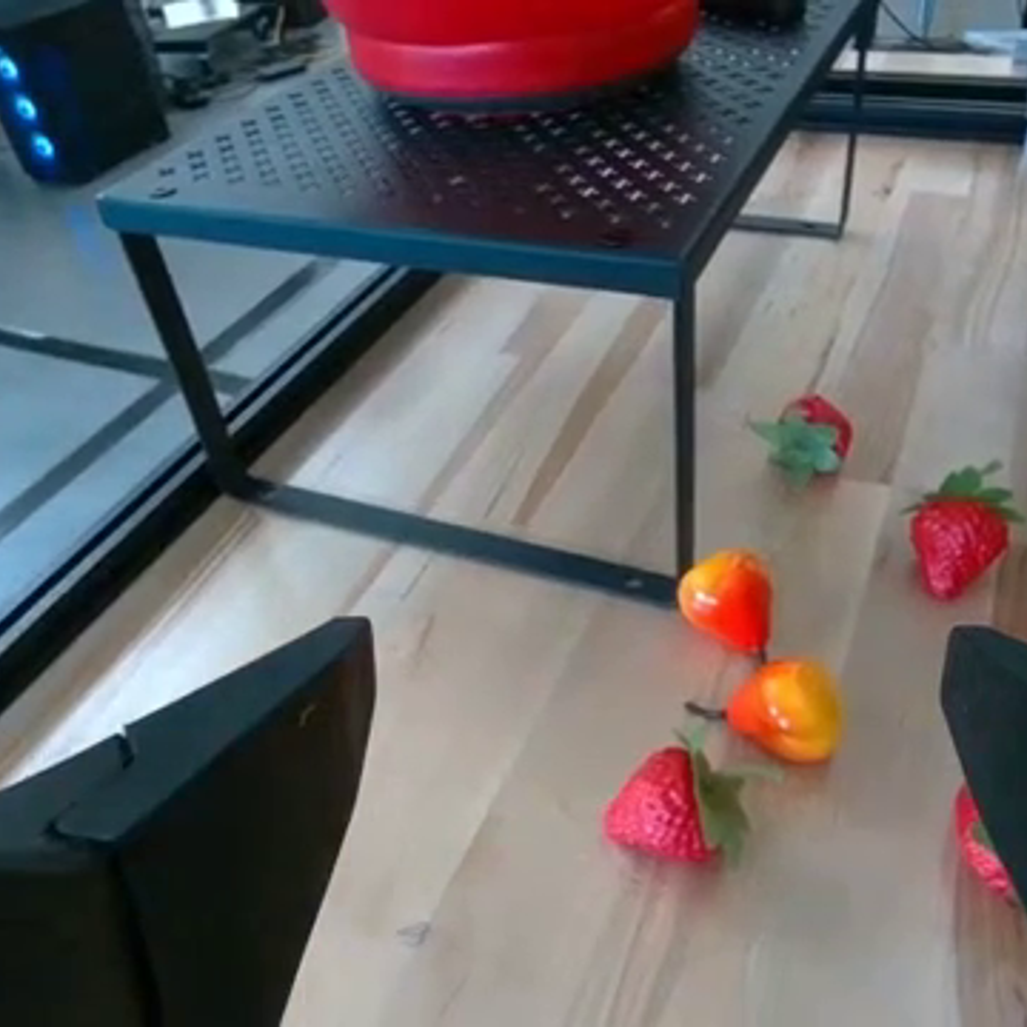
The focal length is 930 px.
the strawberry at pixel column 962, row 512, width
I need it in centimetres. 3.7 cm wide.
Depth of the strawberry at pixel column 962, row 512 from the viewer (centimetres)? I'd estimate 32.6 cm.
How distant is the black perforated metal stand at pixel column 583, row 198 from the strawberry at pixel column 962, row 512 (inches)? The distance is about 6.7 in.
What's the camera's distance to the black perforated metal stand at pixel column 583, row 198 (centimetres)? Close to 28.7 cm.
